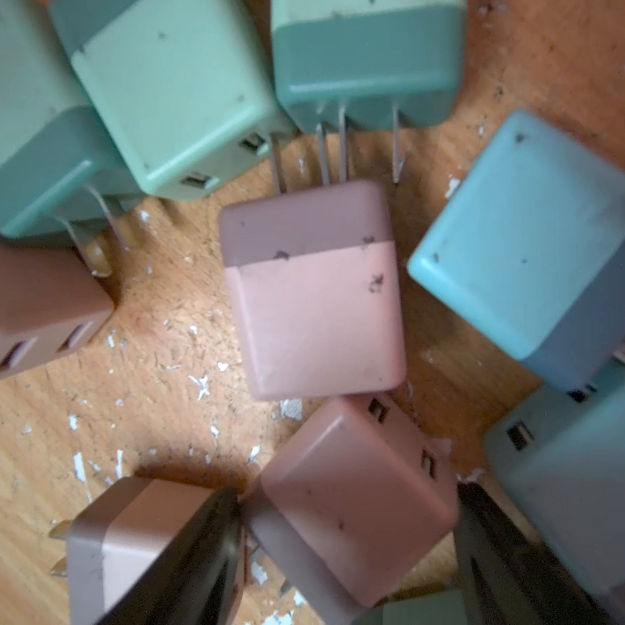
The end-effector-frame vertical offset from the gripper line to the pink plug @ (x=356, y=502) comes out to 1.1 cm up.
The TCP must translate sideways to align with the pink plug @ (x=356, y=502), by 0.2 cm to the right.
